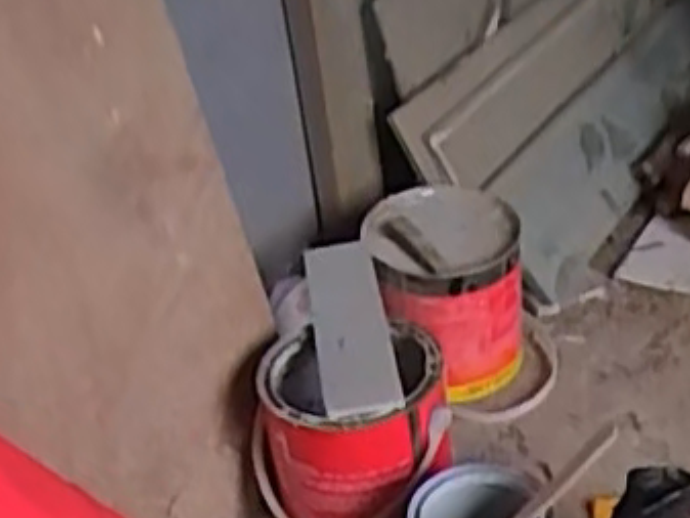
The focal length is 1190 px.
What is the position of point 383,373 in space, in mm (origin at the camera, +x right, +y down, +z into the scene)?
(32, 92, 957)

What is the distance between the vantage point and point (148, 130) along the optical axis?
0.909m

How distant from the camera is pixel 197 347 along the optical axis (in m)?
1.000

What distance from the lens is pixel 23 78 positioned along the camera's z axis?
0.812m

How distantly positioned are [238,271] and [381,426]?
0.682 feet

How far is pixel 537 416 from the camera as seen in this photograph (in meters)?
1.120

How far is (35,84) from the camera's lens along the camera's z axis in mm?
820

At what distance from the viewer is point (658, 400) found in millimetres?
1118

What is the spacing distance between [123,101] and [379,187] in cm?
44.4

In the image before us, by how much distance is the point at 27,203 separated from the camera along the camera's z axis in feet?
2.676

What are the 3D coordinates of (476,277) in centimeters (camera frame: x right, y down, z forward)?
(12.0, 1.7, 108.7)

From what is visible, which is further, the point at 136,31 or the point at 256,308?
the point at 256,308

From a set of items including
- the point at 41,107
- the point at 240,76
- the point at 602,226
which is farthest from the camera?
the point at 602,226

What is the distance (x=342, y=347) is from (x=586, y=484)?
251 mm

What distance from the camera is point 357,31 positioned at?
1.210 m

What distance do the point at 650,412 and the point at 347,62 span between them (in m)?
0.463

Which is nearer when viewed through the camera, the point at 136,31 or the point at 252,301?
the point at 136,31

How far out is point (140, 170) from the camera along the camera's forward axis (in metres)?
0.913

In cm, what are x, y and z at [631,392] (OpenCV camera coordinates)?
(27.9, 13.0, 113.8)

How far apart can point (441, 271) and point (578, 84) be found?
64.1 centimetres

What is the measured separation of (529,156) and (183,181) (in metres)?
0.587

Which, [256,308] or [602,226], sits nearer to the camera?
[256,308]

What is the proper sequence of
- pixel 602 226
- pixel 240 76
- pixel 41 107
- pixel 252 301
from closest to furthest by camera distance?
pixel 41 107
pixel 252 301
pixel 240 76
pixel 602 226
